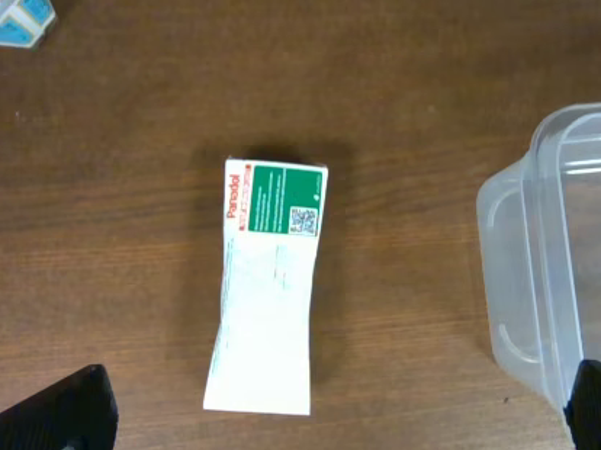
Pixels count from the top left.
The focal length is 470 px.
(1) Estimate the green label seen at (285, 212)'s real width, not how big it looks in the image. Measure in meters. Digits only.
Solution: 0.033
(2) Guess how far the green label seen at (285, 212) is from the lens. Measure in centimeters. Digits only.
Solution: 23.1
